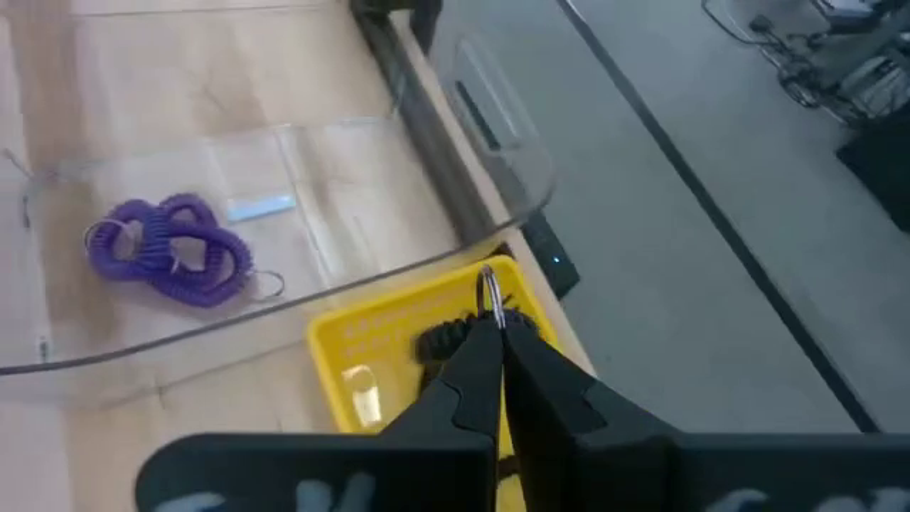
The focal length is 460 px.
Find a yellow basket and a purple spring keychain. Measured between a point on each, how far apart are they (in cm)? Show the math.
Yellow basket: at (361, 336), depth ≈ 22.5 cm
Purple spring keychain: at (201, 289), depth ≈ 24.1 cm
Offset across the image ≈ 9.0 cm
Depth offset = 24.1 − 22.5 = 1.6 cm
Straight-line distance = √(offset across the image² + depth offset²) = √(9.0² + 1.6²) = 9.1 cm
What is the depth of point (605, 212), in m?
1.543
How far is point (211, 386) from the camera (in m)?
0.233
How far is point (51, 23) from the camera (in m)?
0.302
